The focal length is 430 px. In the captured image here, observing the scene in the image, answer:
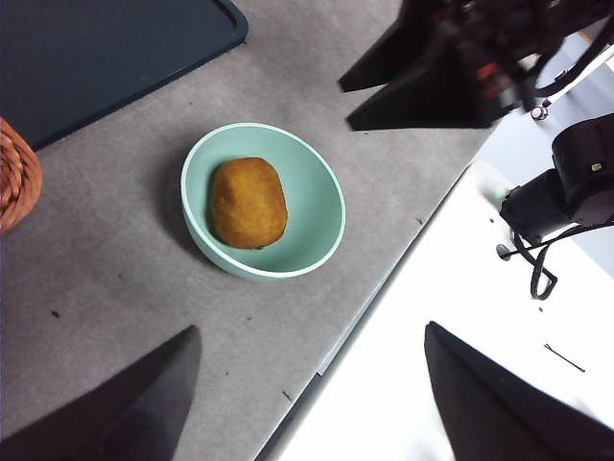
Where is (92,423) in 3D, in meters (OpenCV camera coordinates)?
(-0.038, 0.033, 0.076)

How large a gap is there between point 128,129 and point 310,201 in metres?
0.15

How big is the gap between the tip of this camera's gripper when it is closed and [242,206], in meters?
0.19

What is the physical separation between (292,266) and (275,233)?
2.7 centimetres

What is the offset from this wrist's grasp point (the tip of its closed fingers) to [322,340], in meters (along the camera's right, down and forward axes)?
(0.006, 0.056, 0.217)

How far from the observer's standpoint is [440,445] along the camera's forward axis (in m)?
0.35

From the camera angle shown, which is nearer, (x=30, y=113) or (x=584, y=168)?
(x=30, y=113)

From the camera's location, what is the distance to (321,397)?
0.32 meters

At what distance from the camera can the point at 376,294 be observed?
391 millimetres

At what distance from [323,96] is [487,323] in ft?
0.92

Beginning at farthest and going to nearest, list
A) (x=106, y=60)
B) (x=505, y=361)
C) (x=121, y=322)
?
1. (x=505, y=361)
2. (x=106, y=60)
3. (x=121, y=322)

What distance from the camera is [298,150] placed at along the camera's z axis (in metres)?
0.35

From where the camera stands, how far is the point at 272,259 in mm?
335

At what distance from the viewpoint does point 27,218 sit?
282mm

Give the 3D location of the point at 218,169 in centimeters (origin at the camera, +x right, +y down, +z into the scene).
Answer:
(-7.4, -4.8, 33.8)

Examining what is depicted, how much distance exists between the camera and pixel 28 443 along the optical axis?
7.0cm

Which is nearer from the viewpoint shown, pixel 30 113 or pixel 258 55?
pixel 30 113

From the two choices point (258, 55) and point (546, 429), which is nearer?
point (546, 429)

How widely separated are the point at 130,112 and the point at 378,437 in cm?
31.5

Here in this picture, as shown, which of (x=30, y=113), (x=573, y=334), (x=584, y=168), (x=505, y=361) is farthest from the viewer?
(x=573, y=334)

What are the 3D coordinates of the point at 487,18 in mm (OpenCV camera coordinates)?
(93, -113, 234)

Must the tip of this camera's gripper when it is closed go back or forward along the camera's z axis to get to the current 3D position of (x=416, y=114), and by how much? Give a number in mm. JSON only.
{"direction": "forward", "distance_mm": 137}

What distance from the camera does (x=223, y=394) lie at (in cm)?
29.2

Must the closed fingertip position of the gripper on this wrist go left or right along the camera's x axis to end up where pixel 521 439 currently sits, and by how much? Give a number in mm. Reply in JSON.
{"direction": "right", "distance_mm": 34}

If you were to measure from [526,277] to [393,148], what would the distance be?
20.1 cm

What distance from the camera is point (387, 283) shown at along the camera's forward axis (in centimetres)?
39.5

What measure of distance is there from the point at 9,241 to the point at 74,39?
174 mm
